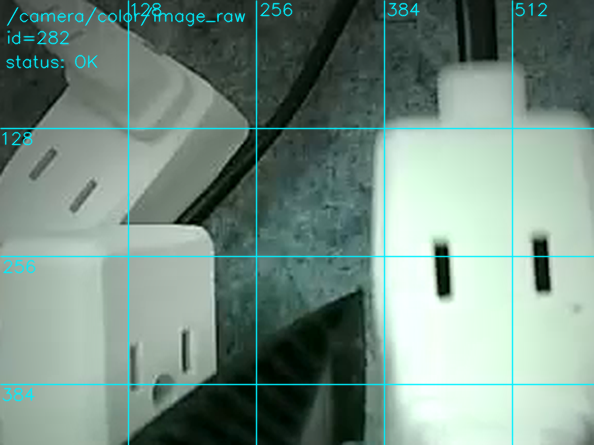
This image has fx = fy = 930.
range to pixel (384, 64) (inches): 7.0
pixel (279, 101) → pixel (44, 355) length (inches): 2.7
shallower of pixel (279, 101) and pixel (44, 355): pixel (44, 355)
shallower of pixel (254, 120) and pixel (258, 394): pixel (258, 394)
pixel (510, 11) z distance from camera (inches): 6.8
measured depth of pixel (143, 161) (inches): 6.8
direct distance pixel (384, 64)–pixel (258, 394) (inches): 3.5
